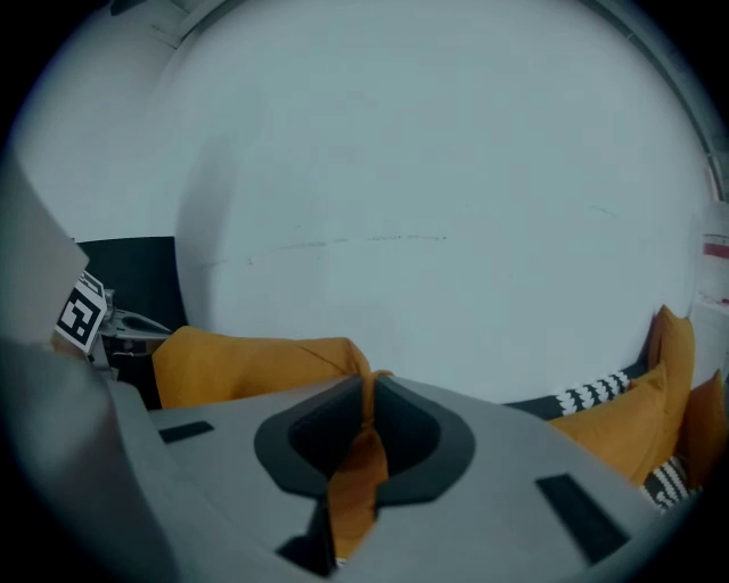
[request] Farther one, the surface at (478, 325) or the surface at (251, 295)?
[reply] the surface at (251, 295)
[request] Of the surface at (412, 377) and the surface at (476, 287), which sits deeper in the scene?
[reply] the surface at (412, 377)
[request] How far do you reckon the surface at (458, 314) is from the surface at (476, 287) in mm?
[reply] about 47 millimetres
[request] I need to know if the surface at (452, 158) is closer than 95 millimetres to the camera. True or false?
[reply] false
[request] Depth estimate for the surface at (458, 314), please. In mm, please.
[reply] about 229 millimetres
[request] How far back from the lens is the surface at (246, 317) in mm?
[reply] about 305 millimetres
